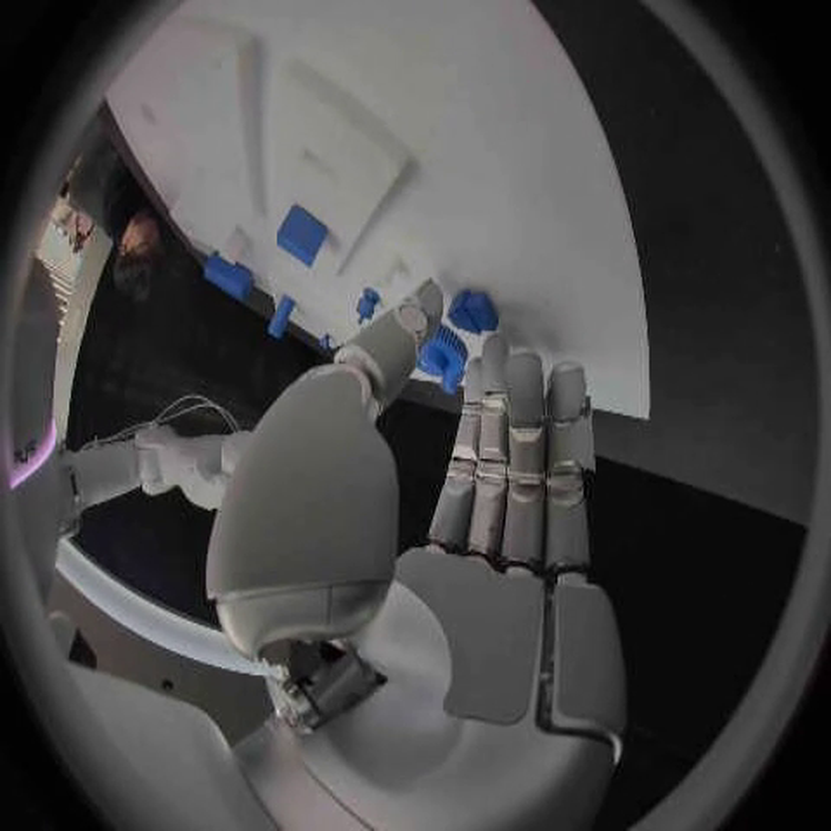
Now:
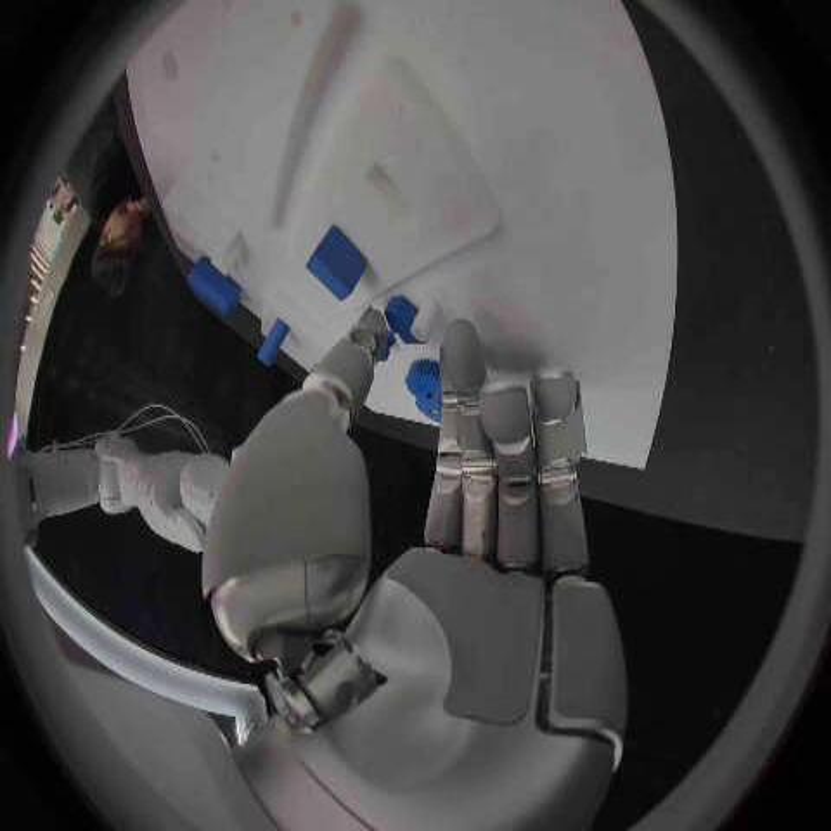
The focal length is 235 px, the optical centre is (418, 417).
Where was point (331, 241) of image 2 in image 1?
[291, 217]
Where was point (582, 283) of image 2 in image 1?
[510, 198]
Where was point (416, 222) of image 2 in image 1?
[347, 185]
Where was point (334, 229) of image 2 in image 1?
[295, 207]
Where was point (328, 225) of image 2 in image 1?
[289, 205]
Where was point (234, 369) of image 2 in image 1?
[260, 349]
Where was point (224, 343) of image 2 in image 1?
[248, 326]
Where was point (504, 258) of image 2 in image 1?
[432, 195]
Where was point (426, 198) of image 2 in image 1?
[345, 163]
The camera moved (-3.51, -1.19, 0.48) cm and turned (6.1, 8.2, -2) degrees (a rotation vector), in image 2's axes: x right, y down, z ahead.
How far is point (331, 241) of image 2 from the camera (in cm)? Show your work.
In image 1: (291, 217)
Lens distortion: too large to triangulate
Estimated depth ≈ 8.3 cm
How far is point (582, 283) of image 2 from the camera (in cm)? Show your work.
In image 1: (510, 198)
Lens distortion: too large to triangulate
Estimated depth ≈ 6.5 cm
